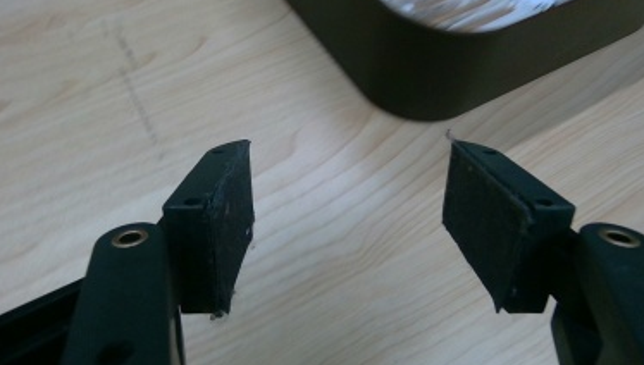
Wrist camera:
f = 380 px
pixel (352, 178) to pixel (216, 340) straight line (cm)	9.8
closer one (pixel (216, 340), pixel (457, 90))	pixel (216, 340)
camera range to pixel (6, 288) (cm)	15.8
farther of pixel (433, 30) and pixel (501, 117)	pixel (501, 117)
depth reading for pixel (247, 88) (cm)	22.1
pixel (352, 178) depth estimate (cm)	19.4
